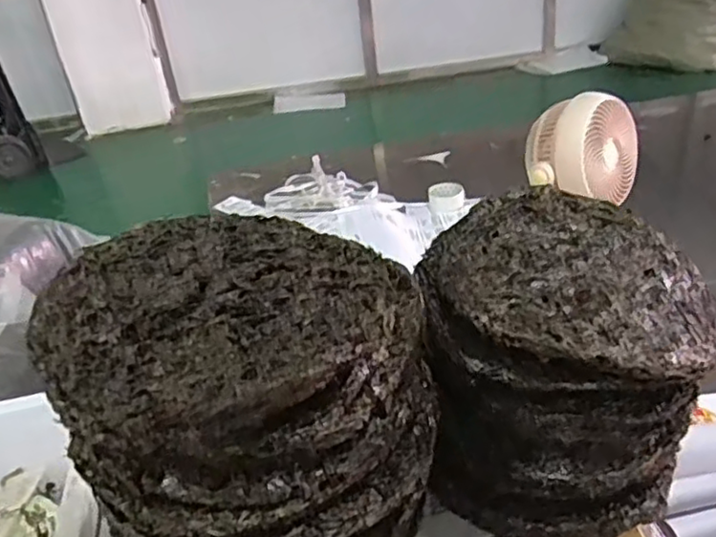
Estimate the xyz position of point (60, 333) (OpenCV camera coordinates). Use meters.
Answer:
(-0.161, 0.036, 0.380)

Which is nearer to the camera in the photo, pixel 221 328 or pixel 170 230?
pixel 221 328

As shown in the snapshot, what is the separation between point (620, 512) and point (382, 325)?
0.685ft

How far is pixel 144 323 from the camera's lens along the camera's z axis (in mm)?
389

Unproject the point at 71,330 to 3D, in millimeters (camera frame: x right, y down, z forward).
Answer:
(-157, 34, 382)

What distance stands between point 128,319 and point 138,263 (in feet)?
0.16

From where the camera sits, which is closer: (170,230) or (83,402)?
(83,402)

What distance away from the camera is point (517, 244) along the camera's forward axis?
1.539 ft

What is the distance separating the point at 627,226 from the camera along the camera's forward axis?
0.49m

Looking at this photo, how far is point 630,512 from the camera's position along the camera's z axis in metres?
0.43

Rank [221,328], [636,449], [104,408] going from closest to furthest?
[104,408]
[221,328]
[636,449]

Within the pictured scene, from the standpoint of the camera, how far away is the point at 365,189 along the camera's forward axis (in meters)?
1.63

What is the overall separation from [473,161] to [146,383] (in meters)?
1.84

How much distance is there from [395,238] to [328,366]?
1.04m

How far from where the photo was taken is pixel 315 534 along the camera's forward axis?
1.118ft

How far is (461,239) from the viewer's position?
479 millimetres

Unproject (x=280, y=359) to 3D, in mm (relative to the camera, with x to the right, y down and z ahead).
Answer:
(-38, 46, 339)

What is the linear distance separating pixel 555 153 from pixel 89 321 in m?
0.96

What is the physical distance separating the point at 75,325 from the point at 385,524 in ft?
0.69

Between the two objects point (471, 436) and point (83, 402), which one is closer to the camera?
point (83, 402)

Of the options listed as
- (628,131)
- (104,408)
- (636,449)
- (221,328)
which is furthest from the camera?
(628,131)

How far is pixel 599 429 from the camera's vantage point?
0.40 meters

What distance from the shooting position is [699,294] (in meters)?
0.45
